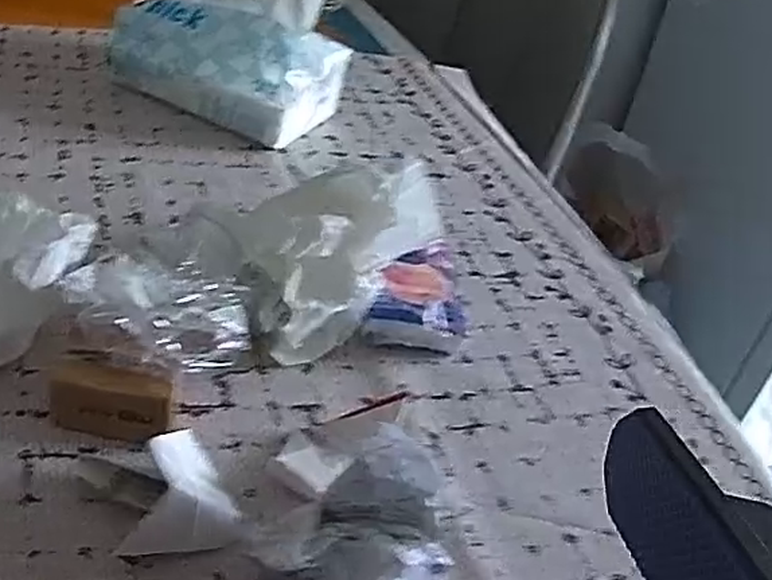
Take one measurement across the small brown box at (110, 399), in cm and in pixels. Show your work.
Physical size ≈ 4.8 cm
Endpoints: (48, 386), (175, 413)
Size in the image = √((175 − 48)² + (413 − 386)²) = 130 px
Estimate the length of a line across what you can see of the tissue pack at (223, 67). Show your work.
Physical size ≈ 7.6 cm
Endpoints: (207, 118), (243, 10)
Size in the image = √((243 − 207)² + (118 − 10)²) = 114 px
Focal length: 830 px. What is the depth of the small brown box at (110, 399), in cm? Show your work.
Depth = focal length × physical size ÷ size in the image = 830 × 4.8 ÷ 130 = 30.6 cm
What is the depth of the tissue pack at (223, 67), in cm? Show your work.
Depth = focal length × physical size ÷ size in the image = 830 × 7.6 ÷ 114 = 55.3 cm
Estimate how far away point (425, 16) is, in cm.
110.4
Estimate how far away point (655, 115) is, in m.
1.40
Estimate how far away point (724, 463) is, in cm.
34.4
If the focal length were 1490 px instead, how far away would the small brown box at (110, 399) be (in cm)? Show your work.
Depth = focal length × physical size ÷ size in the image = 1490 × 4.8 ÷ 130 = 55.0 cm
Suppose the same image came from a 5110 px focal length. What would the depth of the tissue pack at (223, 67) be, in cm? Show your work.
Depth = focal length × physical size ÷ size in the image = 5110 × 7.6 ÷ 114 = 340.7 cm
